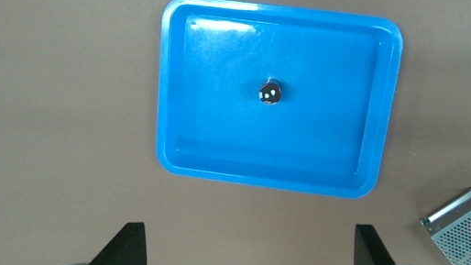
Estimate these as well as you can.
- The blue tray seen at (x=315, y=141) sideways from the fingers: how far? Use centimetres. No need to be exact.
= right by 8
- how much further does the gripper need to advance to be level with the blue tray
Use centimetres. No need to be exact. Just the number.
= 38
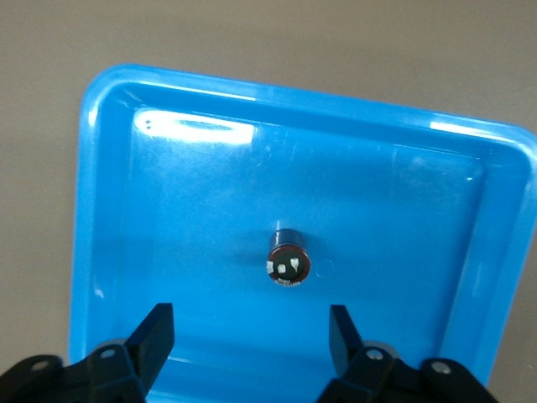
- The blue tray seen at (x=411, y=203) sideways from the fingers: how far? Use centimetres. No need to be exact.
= right by 12
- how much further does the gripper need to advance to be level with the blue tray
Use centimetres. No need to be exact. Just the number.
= 10
